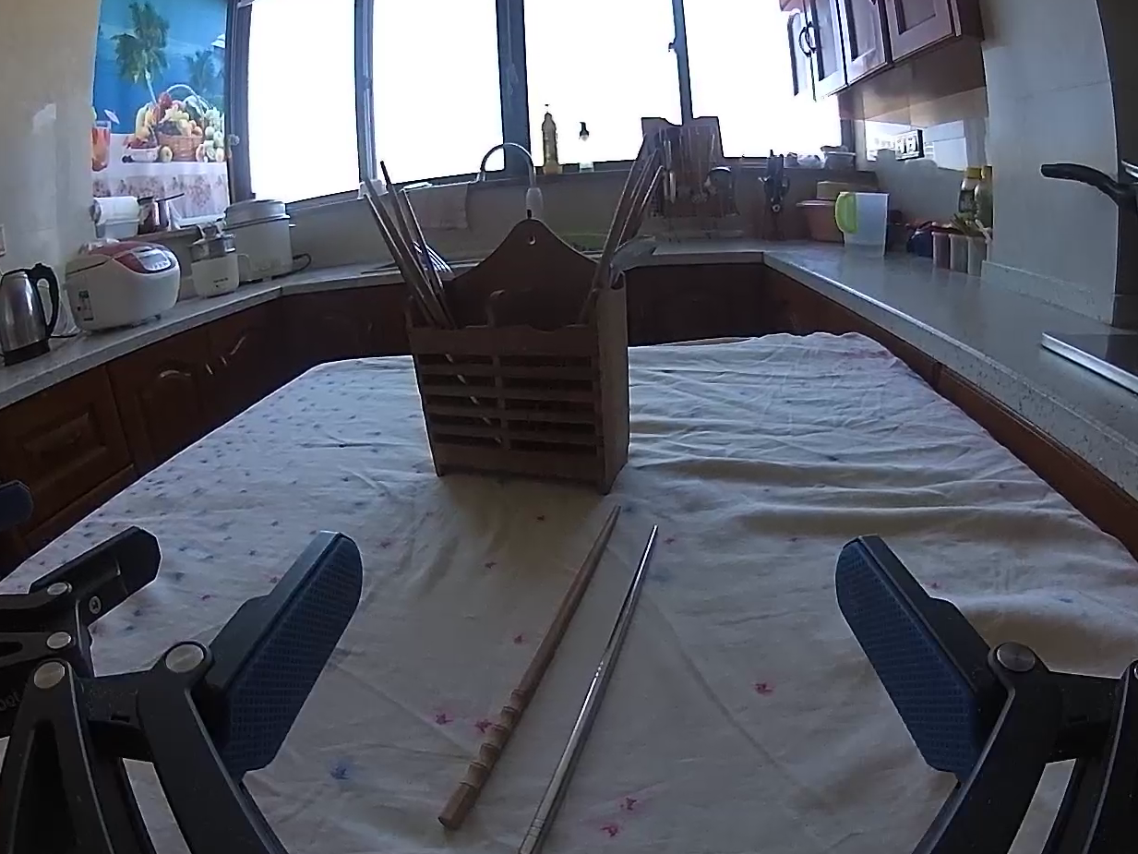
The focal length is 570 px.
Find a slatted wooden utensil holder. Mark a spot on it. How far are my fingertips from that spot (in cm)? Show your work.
Where the fingertips would meet: at (600, 528), depth ~ 12.9 cm
Slatted wooden utensil holder: at (525, 390), depth ~ 38.4 cm
Ahead = object depth - fingertip depth = 38.4 - 12.9 = 25.5 cm
Right of the fingertips ~ -4.9 cm
Down from the fingertips ~ -2.4 cm
Distance = sqrt(ahead**2 + right**2 + down**2) = sqrt(25.5**2 + (-4.9)**2 + (-2.4)**2) = 26.1 cm
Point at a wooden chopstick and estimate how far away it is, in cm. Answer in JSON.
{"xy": [479, 769], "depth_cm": 17.0}
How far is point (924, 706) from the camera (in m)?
0.067
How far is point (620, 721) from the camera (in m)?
0.197
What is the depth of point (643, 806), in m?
0.155
